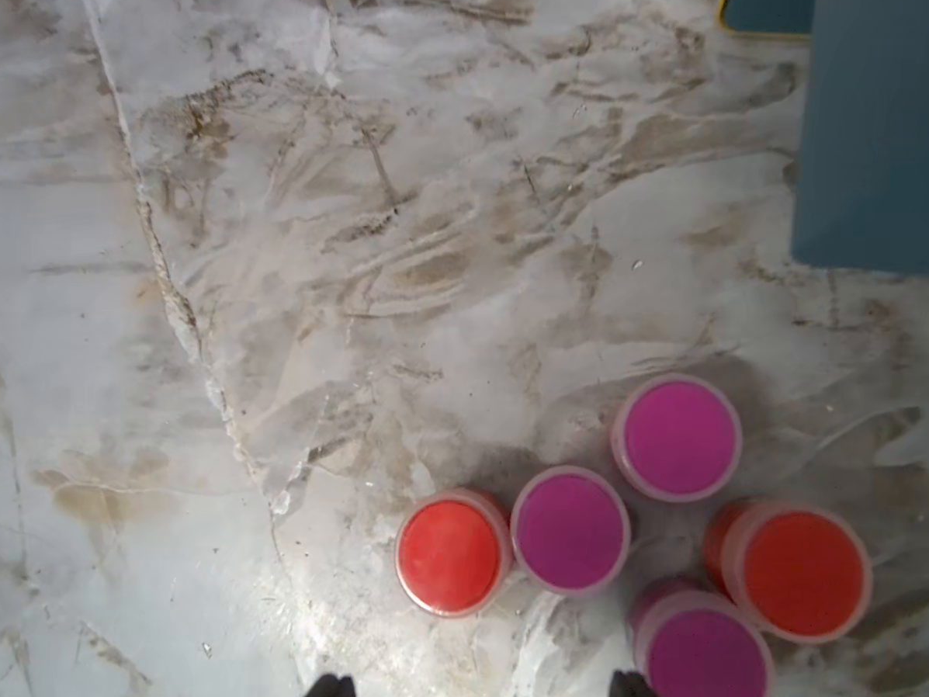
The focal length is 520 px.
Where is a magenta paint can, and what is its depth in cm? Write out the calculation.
Location: (676, 429)
Opposite edges: (618, 411), (735, 466)
Apparent span = √((735 − 618)² + (466 − 411)²) = 129 px
Actual span ≈ 3.4 cm
Depth = focal length × actual span / apparent span = 520 × 3.4 / 129 = 13.7 cm
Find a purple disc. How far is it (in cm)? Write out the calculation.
Location: (567, 535)
Opposite edges: (515, 531), (623, 531)
Apparent span = 623 − 515 = 108 px
Actual span ≈ 3.0 cm
Depth = focal length × actual span / apparent span = 520 × 3.0 / 108 = 14.4 cm
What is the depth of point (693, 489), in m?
0.143
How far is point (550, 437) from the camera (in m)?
0.183
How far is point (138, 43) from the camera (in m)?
0.227
